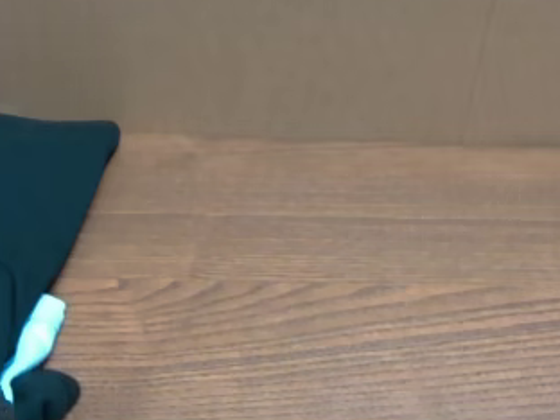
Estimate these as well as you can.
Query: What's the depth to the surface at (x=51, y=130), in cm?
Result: 55.7 centimeters.
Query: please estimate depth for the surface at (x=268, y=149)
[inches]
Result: 23.3 inches.
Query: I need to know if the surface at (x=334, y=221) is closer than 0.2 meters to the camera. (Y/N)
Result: N.
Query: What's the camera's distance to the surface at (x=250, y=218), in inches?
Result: 18.7 inches.
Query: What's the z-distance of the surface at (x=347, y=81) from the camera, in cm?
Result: 59.0 centimeters.
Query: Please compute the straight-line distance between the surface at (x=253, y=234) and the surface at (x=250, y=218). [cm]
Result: 2.3 centimeters.
